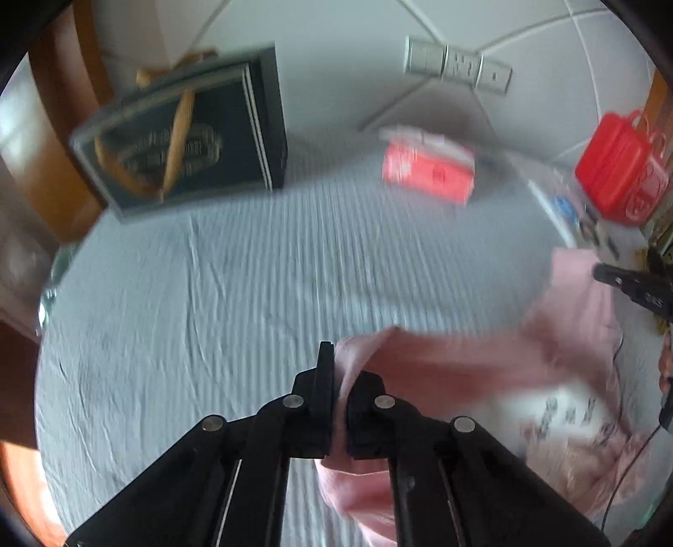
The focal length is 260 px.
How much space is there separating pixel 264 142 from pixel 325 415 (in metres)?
0.277

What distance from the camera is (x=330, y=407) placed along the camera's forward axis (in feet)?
0.248

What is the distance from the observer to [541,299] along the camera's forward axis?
8.93 inches

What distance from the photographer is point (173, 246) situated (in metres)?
0.265

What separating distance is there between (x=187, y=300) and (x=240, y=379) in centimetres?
10.0

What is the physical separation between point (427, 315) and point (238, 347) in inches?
6.84

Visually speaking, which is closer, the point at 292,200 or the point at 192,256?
the point at 192,256

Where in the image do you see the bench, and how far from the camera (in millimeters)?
(210,295), 236 millimeters

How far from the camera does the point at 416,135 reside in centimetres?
26.7

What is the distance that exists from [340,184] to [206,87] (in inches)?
7.90

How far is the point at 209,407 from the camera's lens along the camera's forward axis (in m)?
0.184

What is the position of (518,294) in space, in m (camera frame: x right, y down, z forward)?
(0.208, 0.015, 0.236)

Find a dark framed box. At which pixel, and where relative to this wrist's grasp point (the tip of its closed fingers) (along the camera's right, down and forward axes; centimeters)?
(189, 139), offset (-16.1, -19.3, 9.4)

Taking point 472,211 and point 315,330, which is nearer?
point 315,330

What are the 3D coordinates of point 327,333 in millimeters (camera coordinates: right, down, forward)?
(-5, 45, 220)

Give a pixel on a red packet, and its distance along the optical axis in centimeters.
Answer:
(429, 168), 28.4 centimeters

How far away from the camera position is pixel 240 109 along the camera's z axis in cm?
20.8

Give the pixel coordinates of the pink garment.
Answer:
(463, 370)

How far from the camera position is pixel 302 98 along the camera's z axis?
0.443 metres

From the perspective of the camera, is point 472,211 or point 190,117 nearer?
point 190,117

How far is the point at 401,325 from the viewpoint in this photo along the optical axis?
223mm
